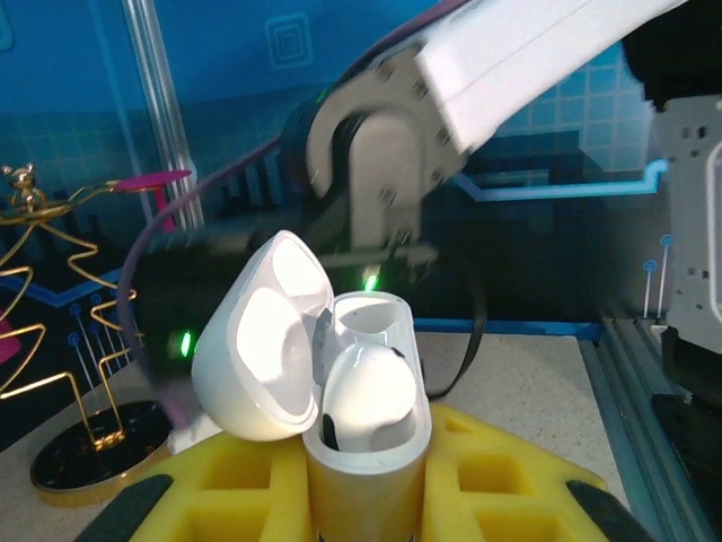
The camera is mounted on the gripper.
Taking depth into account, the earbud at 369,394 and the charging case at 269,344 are 2cm apart.
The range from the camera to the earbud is 7cm.
